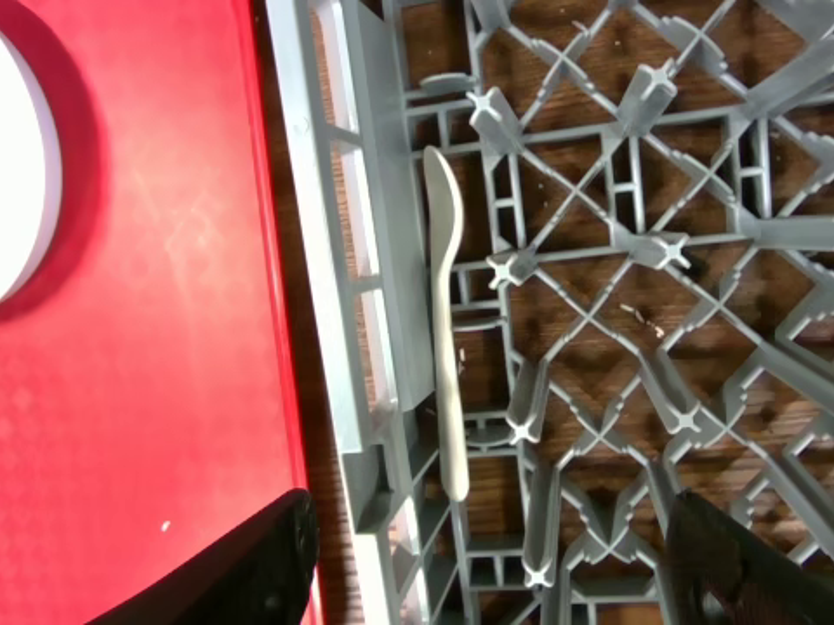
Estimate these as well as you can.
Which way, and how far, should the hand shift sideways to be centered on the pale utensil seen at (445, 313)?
Probably 2.2 centimeters to the left.
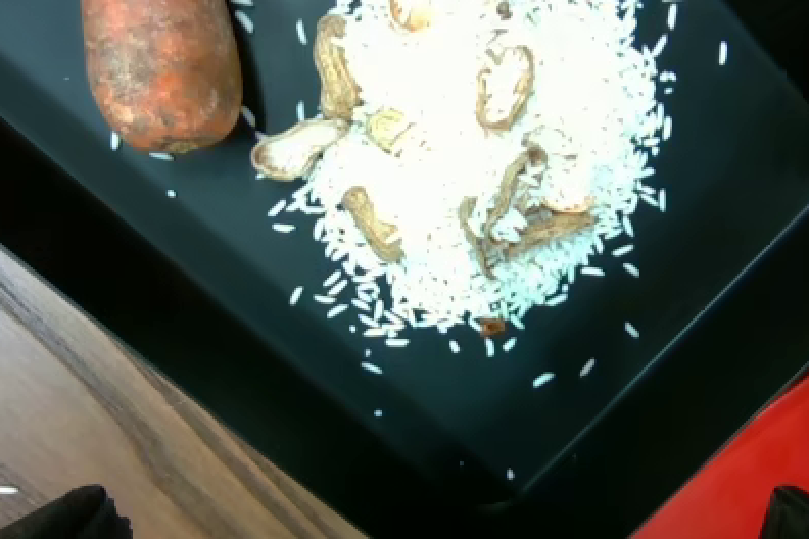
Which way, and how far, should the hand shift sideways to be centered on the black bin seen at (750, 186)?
Probably 9.4 centimeters to the right.
